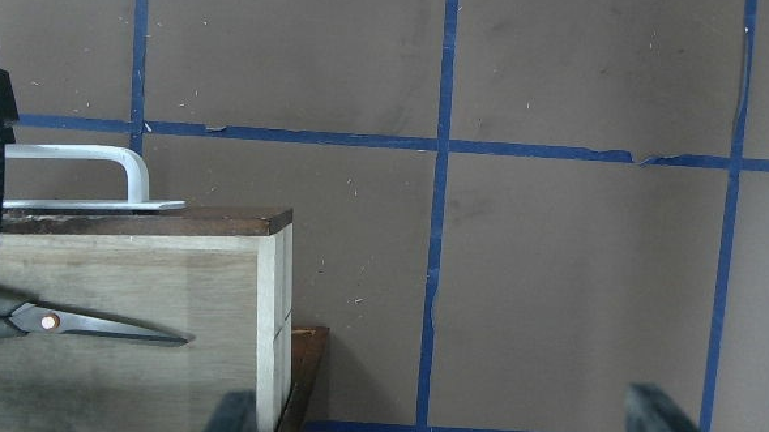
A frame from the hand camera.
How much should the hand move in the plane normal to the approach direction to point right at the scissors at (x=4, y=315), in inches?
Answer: left: 8.3; down: 1.0
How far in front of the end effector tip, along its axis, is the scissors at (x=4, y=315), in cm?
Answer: 14.2
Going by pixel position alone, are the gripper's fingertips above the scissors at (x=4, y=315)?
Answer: no
